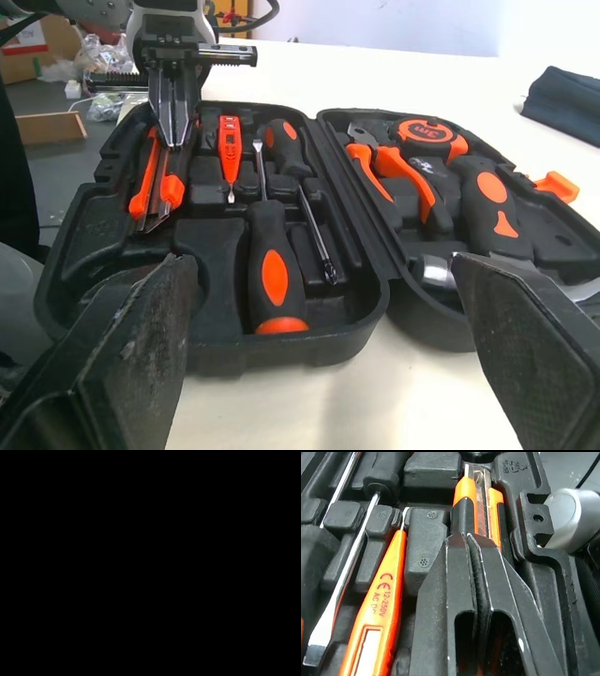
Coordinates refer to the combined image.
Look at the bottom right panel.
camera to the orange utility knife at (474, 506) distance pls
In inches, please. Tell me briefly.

Looks like 4.6 inches.

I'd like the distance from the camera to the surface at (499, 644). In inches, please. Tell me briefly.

It's 2.4 inches away.

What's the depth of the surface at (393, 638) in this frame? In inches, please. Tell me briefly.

It's 3.3 inches away.

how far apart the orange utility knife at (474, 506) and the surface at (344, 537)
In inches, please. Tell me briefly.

Around 2.7 inches.

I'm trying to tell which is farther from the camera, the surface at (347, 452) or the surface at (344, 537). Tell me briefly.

My answer is the surface at (347, 452).

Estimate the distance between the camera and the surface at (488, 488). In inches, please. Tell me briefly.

I'd say 5.0 inches.

